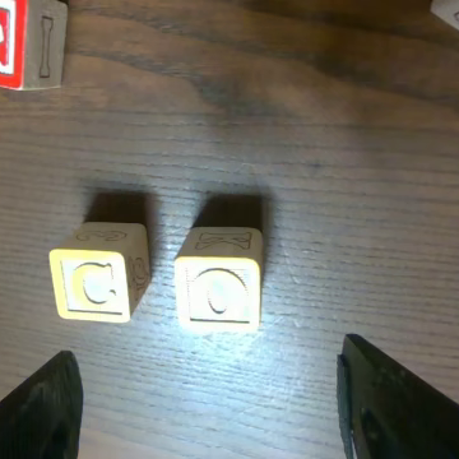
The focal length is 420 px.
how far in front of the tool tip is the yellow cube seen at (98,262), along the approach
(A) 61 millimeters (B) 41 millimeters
(A)
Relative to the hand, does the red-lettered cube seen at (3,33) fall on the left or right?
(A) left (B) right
(A)
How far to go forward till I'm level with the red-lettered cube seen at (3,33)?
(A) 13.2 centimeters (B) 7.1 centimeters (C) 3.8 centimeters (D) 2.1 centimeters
(B)
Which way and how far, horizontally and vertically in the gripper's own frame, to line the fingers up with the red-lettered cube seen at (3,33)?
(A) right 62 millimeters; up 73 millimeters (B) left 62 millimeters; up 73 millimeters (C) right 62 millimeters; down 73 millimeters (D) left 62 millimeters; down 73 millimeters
(B)
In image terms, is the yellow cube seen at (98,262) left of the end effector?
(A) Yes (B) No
(A)
